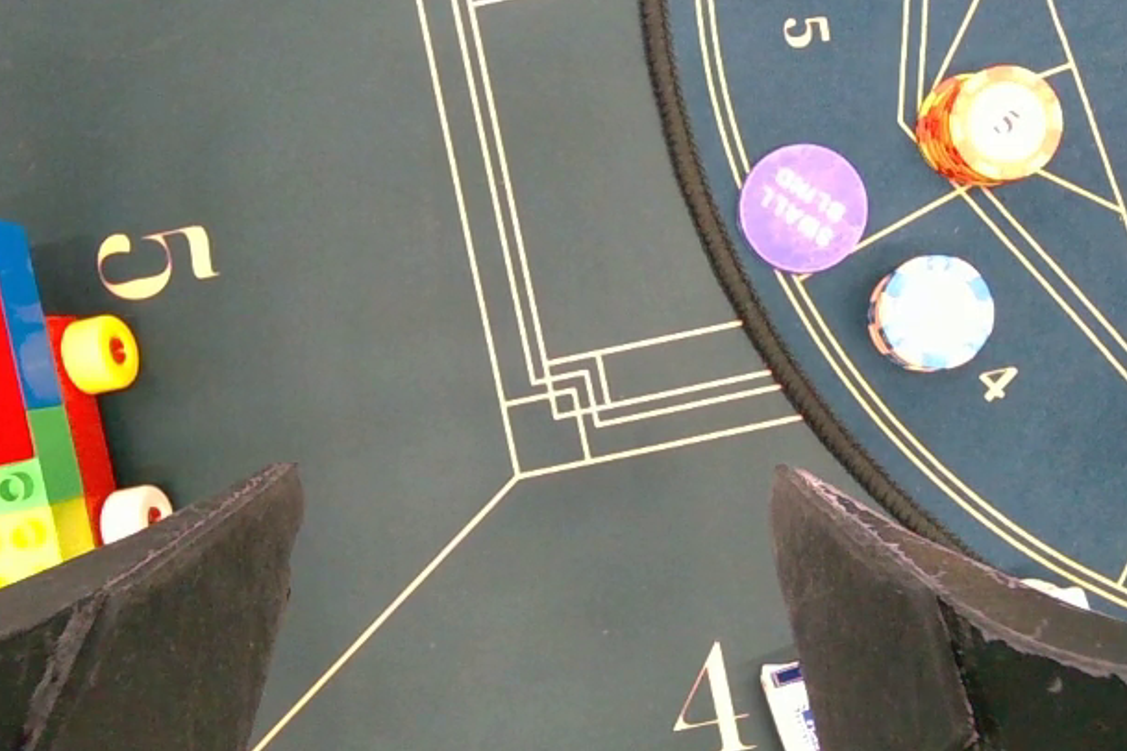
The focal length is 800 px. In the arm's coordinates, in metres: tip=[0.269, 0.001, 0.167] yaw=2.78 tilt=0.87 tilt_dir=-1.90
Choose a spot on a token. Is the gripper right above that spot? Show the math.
Token: at (802, 195)
Spot straight below the gripper: (563, 425)
Error right in the picture ≈ 0.088 m
Error up in the picture ≈ 0.087 m
Picture right, in the arm's axes = (cos(yaw), sin(yaw)) = (cos(2.78), sin(2.78)) = (-0.935, 0.354)
Picture up, in the arm's axes = (-sin(yaw), cos(yaw)) = (-0.354, -0.935)
Move = error right × picture right + error up × picture up = 0.088 × (-0.935, 0.354) + 0.087 × (-0.354, -0.935) = (-0.113, -0.050) m
Target = tip + move = (0.269, 0.001) + (-0.113, -0.050) = (0.156, -0.049) m
Distance to move = √((-0.113)² + (-0.050)²) = 0.124 m
Lined up (within 0.02 m)? 0.124 ≥ 0.02, so no
